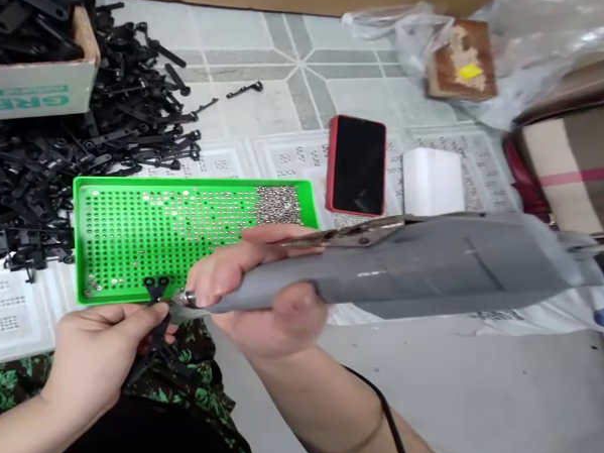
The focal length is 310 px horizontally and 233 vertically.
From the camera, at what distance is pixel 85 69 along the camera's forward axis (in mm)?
124

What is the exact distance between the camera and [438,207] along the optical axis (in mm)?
478

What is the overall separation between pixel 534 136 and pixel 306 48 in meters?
0.365

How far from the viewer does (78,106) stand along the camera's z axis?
158 millimetres

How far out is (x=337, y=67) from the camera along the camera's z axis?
46.9cm

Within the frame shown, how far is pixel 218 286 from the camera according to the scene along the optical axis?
6.83 inches

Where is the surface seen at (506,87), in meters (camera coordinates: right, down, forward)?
(0.255, -0.254, 0.573)

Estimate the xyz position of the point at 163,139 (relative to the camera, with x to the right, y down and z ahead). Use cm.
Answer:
(-13.1, -11.7, 29.1)

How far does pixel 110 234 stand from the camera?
0.841 feet

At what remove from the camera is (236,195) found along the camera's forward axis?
342 millimetres

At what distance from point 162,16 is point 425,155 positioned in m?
0.391

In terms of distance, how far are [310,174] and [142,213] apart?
21.9cm

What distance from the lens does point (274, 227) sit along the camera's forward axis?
0.176m

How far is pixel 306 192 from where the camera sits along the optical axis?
1.209ft

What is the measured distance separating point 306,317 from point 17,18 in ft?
0.721

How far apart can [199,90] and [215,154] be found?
0.103 meters

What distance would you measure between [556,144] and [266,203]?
1.451ft

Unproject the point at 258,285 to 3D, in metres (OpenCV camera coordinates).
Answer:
(-0.022, 0.042, 0.176)
